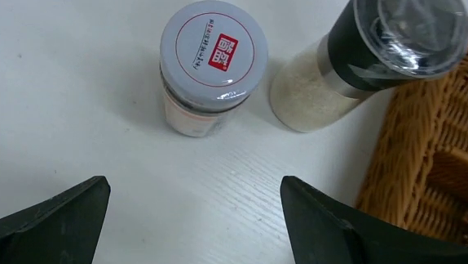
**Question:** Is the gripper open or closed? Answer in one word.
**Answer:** Open

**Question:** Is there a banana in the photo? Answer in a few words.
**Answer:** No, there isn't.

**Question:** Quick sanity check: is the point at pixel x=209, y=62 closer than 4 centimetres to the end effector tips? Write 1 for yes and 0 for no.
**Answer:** 0

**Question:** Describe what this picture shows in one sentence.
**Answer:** Two small lidded containers stand on a white surface beside a brown woven basket, with two dark gripper fingers in the foreground.

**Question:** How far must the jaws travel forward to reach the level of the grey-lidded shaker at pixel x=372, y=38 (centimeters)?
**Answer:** 5.4

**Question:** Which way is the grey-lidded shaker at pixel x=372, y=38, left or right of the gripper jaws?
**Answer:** right

